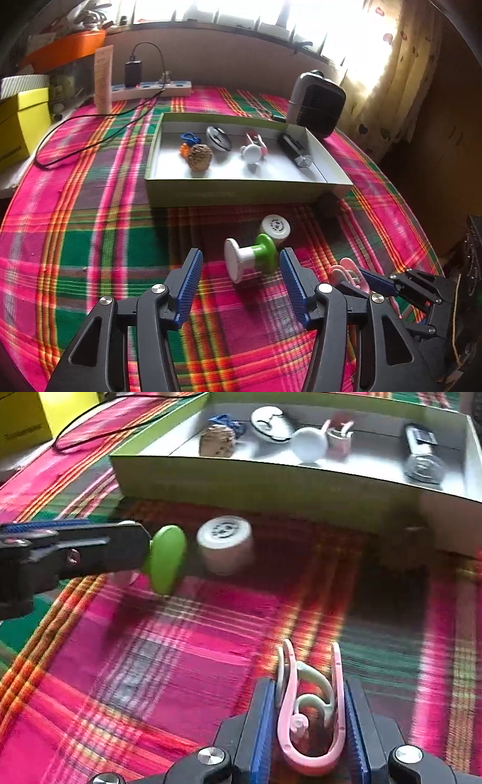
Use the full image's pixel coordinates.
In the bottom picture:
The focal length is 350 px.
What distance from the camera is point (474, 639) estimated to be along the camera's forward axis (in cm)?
12.7

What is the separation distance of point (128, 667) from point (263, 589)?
0.073 m

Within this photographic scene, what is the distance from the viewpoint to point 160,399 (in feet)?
1.457

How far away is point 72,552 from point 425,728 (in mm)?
139

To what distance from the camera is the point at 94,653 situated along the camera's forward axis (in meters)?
0.157

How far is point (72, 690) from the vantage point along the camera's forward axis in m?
0.144

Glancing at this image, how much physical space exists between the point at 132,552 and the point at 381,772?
0.386ft

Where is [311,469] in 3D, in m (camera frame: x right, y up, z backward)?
(0.034, 0.061, -0.168)

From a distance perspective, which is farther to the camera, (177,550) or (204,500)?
(204,500)

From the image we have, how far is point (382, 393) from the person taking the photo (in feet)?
1.194

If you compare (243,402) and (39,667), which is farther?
(243,402)

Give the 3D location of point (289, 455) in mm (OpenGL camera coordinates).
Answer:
(35, 103, -254)

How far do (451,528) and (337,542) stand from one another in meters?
0.061

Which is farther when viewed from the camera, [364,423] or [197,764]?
[364,423]

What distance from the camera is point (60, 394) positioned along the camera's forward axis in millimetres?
424

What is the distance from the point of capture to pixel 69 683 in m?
0.147

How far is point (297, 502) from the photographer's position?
187 millimetres
